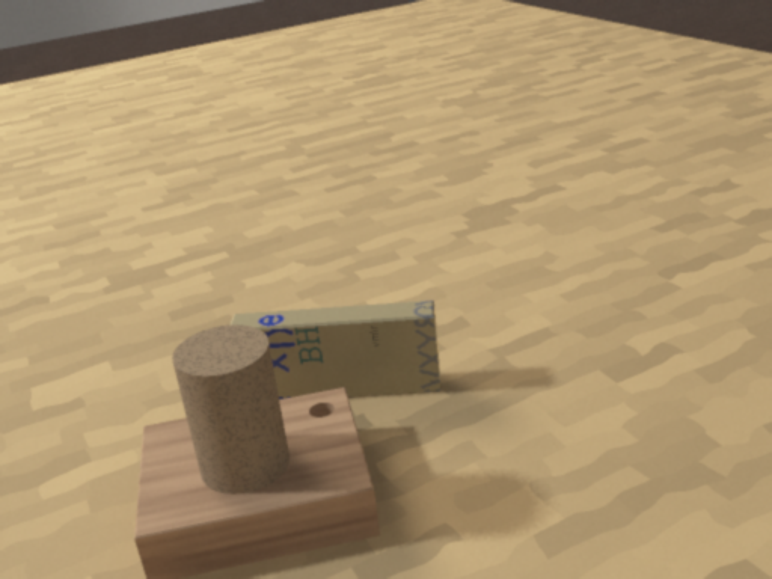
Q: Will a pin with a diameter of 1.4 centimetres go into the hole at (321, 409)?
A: no
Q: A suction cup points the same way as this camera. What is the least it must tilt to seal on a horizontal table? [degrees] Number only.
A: 62
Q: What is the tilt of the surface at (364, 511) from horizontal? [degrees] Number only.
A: 90
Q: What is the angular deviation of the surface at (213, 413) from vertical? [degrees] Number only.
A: 0
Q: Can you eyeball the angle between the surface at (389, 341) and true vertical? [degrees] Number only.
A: 0
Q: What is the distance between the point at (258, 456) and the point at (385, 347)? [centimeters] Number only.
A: 7.7
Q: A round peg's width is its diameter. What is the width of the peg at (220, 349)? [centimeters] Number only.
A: 2.7
